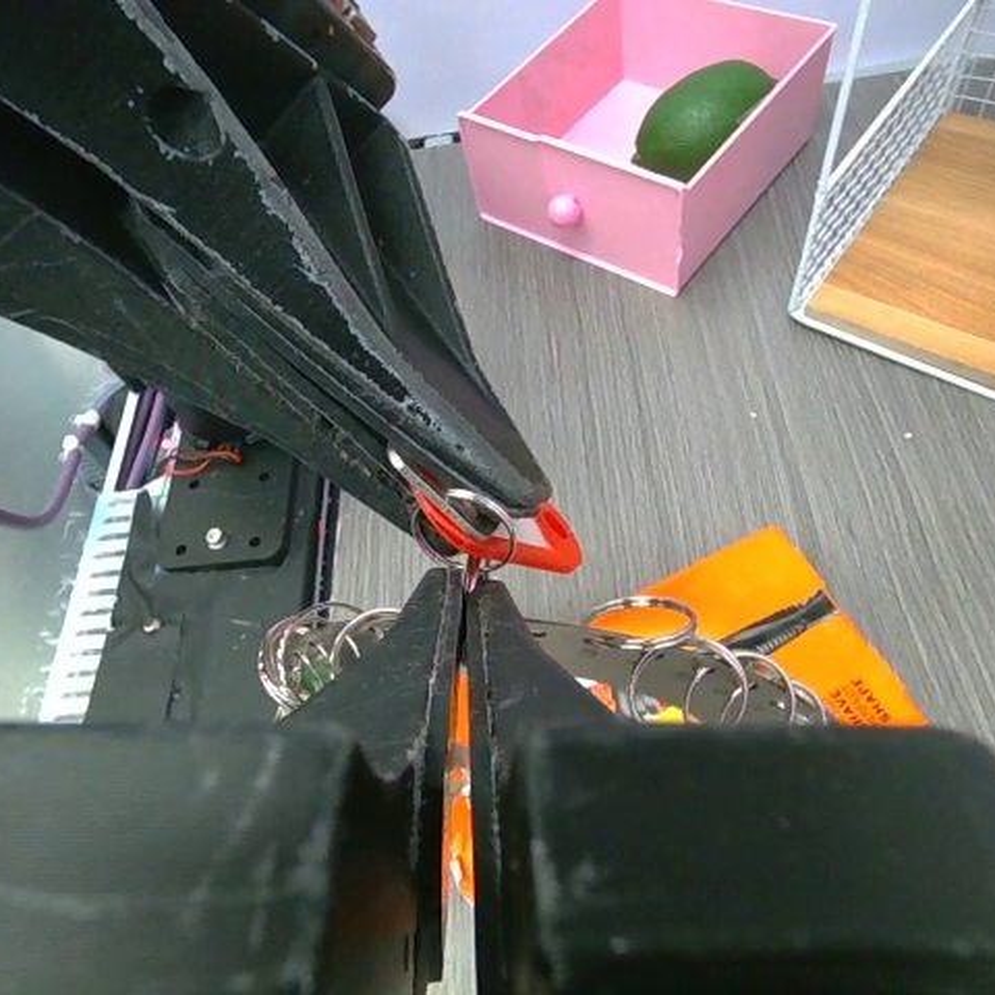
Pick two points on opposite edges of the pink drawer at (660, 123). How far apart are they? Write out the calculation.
Physical span ≈ 16.8 cm
Edge pixels: (521, 69), (780, 171)
Apparent span = √((780 - 521)² + (171 - 69)²) = 278 px
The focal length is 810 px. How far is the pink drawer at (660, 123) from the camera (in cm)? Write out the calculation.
Distance = focal length · physical span / apparent span = 810 · 16.8 / 278 = 48.9 cm
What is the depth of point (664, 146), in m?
0.463
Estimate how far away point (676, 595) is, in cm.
34.4
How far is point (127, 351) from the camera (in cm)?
11.4
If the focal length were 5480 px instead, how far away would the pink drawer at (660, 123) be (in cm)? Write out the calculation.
Distance = focal length · physical span / apparent span = 5480 · 16.8 / 278 = 331.2 cm
